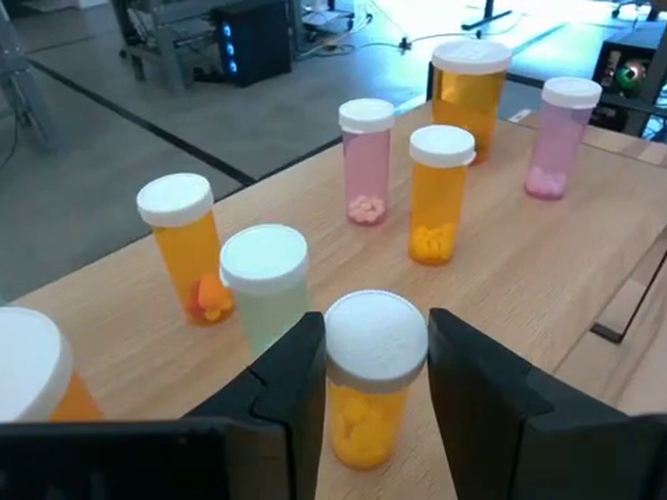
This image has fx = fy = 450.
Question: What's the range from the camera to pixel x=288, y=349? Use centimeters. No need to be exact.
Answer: 8 centimeters

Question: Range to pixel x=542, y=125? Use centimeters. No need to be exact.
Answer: 24 centimeters

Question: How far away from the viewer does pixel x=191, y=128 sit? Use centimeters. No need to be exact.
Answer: 267 centimeters

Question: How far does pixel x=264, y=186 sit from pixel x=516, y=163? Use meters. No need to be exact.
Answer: 0.16 meters

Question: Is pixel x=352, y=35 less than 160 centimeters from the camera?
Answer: No

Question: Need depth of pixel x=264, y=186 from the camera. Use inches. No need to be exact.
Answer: 11 inches

